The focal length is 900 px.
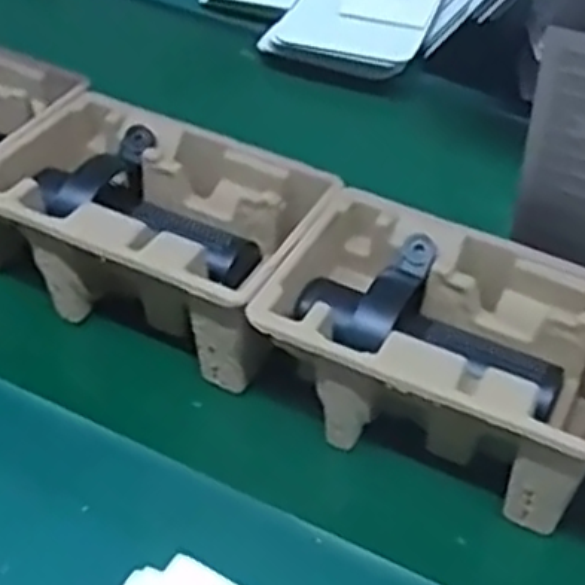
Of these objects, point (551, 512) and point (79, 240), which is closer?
point (551, 512)

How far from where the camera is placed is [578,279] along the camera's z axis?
575 millimetres

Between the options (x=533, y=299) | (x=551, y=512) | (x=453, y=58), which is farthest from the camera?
(x=453, y=58)

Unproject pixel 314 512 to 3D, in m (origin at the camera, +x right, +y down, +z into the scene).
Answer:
(0.016, 0.152, 0.620)

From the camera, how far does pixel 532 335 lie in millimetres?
578

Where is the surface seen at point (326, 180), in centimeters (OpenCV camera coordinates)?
(2.5, -8.0, 64.6)

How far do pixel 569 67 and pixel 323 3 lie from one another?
48.3cm

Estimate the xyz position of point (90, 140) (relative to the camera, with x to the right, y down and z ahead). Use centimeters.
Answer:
(-15.5, -11.7, 70.8)

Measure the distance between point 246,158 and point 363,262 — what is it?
119 mm

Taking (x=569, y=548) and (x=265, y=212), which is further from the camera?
(x=265, y=212)

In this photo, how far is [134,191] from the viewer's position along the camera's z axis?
2.230ft

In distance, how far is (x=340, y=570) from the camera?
534mm

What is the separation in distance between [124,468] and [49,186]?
0.210 metres

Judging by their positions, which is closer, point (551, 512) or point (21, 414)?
point (551, 512)

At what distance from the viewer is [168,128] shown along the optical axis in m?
0.685

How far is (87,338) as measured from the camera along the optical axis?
0.684 meters

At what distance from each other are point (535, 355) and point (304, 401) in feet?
0.532

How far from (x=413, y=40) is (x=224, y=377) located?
48.1cm

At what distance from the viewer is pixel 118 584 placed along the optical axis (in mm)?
515

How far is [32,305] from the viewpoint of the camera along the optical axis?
706 millimetres

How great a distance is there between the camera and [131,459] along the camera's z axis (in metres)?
0.580

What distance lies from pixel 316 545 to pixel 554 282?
22.6 centimetres

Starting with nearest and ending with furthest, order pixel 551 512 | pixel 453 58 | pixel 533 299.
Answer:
pixel 551 512
pixel 533 299
pixel 453 58
